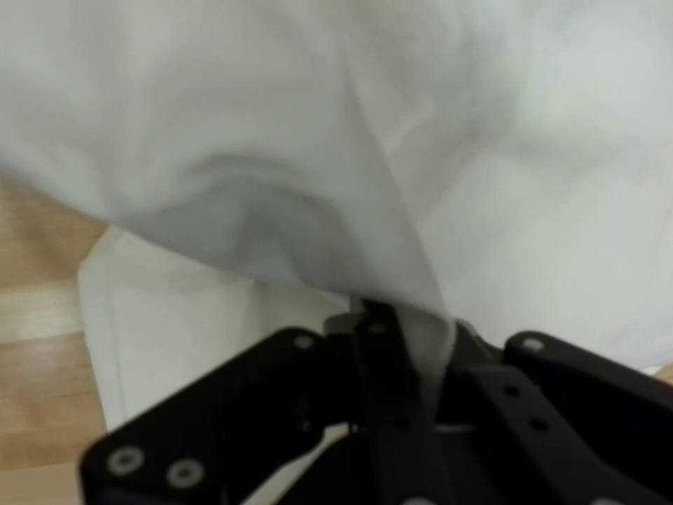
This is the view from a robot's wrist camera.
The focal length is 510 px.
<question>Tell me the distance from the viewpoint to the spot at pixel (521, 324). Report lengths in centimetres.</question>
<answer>around 22 cm</answer>
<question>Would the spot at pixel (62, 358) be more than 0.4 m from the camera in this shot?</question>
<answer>no</answer>
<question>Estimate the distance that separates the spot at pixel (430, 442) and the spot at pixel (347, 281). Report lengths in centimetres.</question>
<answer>around 8 cm</answer>
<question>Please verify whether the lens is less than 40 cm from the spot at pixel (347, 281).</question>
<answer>yes</answer>
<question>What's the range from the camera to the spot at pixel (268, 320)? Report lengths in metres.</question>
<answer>around 0.22 m</answer>
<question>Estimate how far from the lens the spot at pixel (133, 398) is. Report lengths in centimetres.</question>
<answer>around 23 cm</answer>
